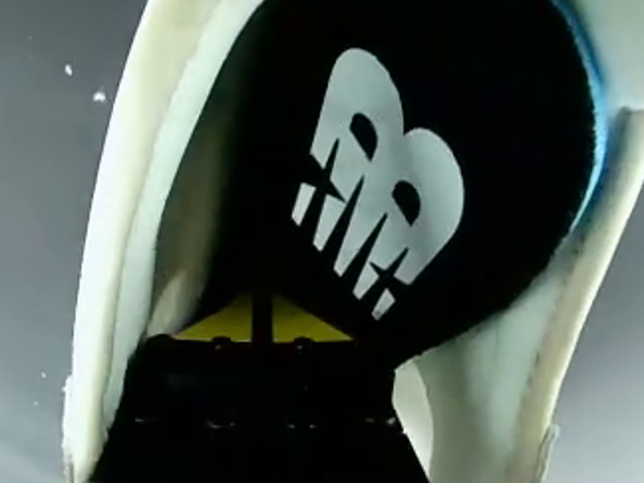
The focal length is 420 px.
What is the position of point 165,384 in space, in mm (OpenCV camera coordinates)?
(-28, 28, 73)

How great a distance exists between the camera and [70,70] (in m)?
0.110

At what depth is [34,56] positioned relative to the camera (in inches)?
4.19

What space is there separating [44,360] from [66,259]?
5.7 centimetres

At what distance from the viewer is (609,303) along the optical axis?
178mm

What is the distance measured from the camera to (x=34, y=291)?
0.139m

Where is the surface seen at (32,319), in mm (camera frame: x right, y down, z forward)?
(-116, 39, 143)

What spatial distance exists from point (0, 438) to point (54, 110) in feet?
0.648

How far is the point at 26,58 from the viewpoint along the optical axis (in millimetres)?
106

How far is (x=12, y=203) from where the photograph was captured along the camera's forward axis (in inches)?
4.90

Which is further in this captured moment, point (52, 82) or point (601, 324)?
point (601, 324)

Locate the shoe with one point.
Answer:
[148, 245]

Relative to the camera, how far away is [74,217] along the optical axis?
12.9cm

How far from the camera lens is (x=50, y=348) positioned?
0.149 m

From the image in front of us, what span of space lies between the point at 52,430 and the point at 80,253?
113 millimetres

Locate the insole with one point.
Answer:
(422, 76)

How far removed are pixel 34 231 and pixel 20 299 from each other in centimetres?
3.4

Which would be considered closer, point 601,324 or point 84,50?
point 84,50
